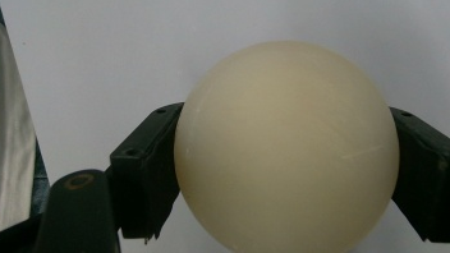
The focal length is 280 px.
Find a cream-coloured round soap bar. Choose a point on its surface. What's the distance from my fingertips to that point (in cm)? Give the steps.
Where the fingertips would meet: pixel (273, 120), depth ≈ 11.2 cm
Cream-coloured round soap bar: pixel (287, 145), depth ≈ 7.0 cm
Forward = object depth − fingertip depth = 7.0 − 11.2 = -4.2 cm
Right of the fingertips ≈ 0.0 cm
Down from the fingertips ≈ 0.3 cm
Total distance = √(forward² + right² + down²) = √((-4.2)² + 0.0² + 0.3²) = 4.2 cm
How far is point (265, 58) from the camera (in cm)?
7.6
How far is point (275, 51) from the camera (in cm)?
7.7
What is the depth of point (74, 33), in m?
0.144
